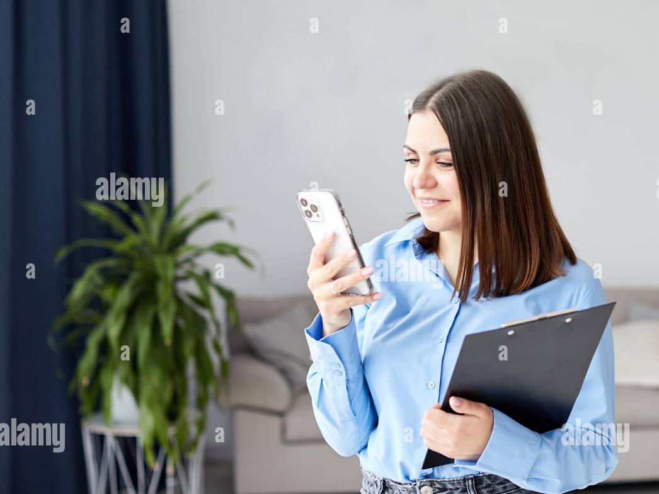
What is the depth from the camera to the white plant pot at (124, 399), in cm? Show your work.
Opposite edges: (119, 381), (117, 423)
Actual size parallel to the image plane ≈ 14.0 cm
Size in pixels = √((119 − 117)² + (423 − 381)²) = 42 px
Focal length ≈ 780 px
Depth = focal length × actual size / size in pixels = 780 × 14.0 / 42 = 260.0 cm
